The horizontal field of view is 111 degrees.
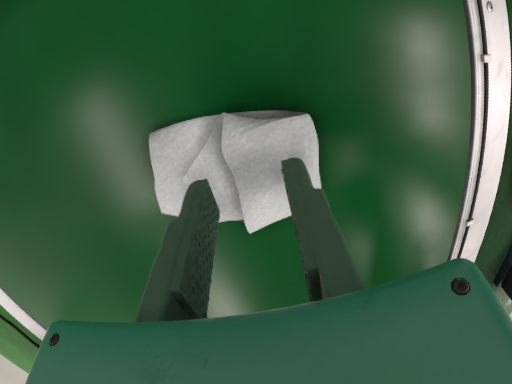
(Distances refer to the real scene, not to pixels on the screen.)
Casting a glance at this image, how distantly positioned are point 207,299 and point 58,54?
0.157 meters

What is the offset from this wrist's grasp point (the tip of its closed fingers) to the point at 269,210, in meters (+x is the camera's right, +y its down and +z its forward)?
(0.012, 0.020, 0.012)

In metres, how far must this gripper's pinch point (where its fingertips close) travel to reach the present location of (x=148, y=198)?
0.072

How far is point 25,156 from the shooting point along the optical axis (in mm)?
139

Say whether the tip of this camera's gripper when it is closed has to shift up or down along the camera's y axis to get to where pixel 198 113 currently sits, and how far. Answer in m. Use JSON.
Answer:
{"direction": "up", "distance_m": 0.035}

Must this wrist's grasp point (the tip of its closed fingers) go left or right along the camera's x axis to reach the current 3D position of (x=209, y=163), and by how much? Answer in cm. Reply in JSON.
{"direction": "left", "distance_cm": 2.3}

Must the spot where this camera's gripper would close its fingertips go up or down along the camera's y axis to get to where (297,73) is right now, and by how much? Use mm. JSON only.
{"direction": "up", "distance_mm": 56}

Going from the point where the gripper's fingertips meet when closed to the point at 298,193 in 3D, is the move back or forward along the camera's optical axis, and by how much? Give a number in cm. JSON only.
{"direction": "back", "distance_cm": 4.7}

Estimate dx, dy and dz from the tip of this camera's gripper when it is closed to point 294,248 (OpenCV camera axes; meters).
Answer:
(0.034, 0.052, 0.055)

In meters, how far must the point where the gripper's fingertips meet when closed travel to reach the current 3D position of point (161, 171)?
0.051

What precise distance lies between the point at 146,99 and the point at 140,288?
16.6 centimetres

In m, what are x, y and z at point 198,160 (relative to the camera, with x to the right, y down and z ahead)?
(-0.033, -0.018, 0.149)

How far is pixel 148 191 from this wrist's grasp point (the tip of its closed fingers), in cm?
6.9

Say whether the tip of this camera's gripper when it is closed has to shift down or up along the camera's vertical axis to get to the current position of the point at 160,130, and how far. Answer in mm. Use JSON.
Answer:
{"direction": "up", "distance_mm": 26}

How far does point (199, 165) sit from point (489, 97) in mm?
227

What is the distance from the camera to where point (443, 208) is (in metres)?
0.197

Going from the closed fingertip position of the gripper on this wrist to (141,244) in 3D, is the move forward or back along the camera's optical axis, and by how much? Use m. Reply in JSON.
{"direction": "forward", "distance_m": 0.041}

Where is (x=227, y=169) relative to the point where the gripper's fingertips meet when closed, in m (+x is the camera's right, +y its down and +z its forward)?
(-0.013, -0.005, 0.012)

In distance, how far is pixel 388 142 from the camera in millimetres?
160

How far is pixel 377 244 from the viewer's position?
209 mm
